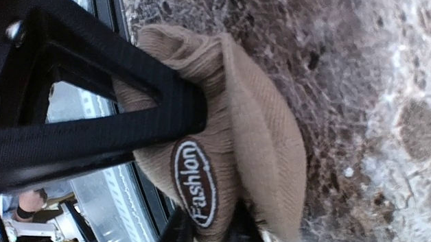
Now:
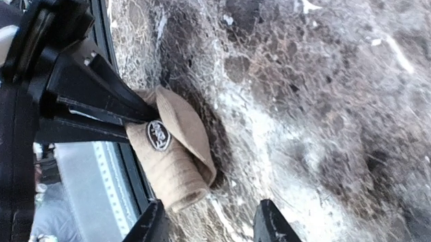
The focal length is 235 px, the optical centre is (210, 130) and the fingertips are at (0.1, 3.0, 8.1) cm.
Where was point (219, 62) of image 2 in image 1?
[395, 100]
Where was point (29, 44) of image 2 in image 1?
out of view
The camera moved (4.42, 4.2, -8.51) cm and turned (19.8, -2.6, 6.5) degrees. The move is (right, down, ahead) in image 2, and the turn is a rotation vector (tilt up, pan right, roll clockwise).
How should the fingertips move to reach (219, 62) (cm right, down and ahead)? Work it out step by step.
Match in image 1: (395, 100)
Lens distortion: too large to triangulate
Depth ≈ 13.1 cm
Right of the camera = (x - centre x) · depth / focal length = (219 - 210) · 13.1 / 235 = 0.5 cm
Down from the camera = (y - centre y) · depth / focal length = (62 - 130) · 13.1 / 235 = -3.8 cm
Offset = (right, down, depth) - fingertips = (0.5, -3.8, 13.1) - (0.1, 3.0, 8.1) = (0.4, -6.8, 5.0) cm
Between the fingers? no
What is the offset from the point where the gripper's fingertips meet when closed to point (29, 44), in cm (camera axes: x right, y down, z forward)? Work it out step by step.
Match in image 1: out of view, so can't triangulate
Depth ≈ 8.6 cm
Right of the camera ≈ -8.7 cm
Down from the camera ≈ -4.2 cm
Offset = (right, down, depth) - fingertips = (-8.7, -4.2, 8.6) - (0.1, 3.0, 8.1) = (-8.8, -7.2, 0.5) cm
Between the fingers? no
